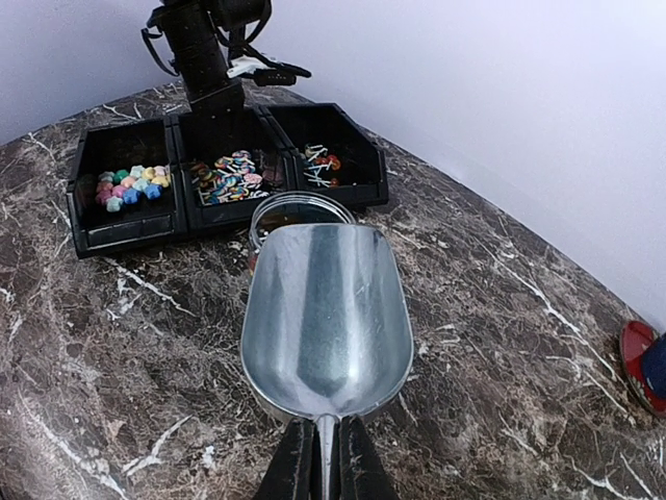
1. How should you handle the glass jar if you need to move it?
Grip it gently but securely and keep it upright, since glass can break and its contents could spill.
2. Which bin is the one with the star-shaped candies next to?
It is next to the middle black bin, which holds the colourful swirled candies.
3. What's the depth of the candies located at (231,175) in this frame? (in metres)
0.449 metres
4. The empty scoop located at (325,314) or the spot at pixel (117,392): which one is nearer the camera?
the empty scoop located at (325,314)
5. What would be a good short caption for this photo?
Metal scoop before bins of colourful candy
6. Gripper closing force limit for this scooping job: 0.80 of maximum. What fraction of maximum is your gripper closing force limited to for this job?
Your gripper closing force is limited to 0.80 of maximum.
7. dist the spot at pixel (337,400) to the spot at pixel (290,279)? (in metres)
0.056 metres
